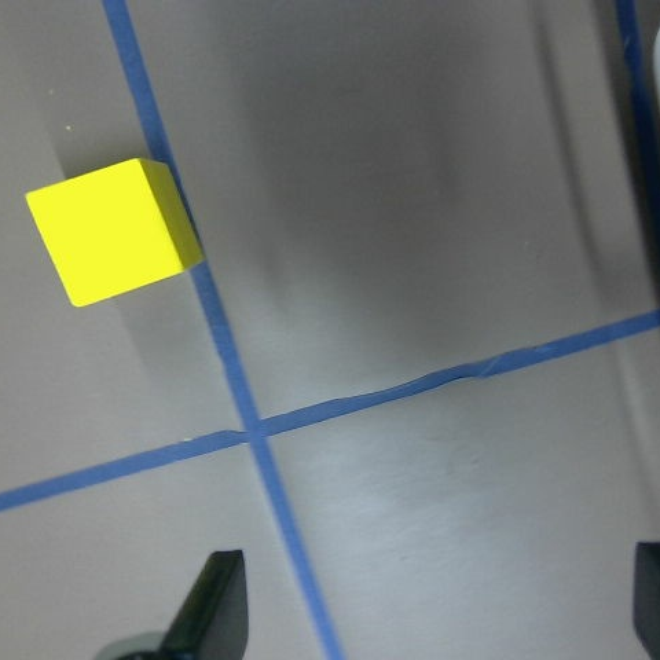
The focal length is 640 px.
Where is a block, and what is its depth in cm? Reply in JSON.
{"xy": [114, 227], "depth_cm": 27.2}
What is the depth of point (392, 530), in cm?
34.6
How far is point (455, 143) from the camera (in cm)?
30.7
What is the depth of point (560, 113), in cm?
30.7
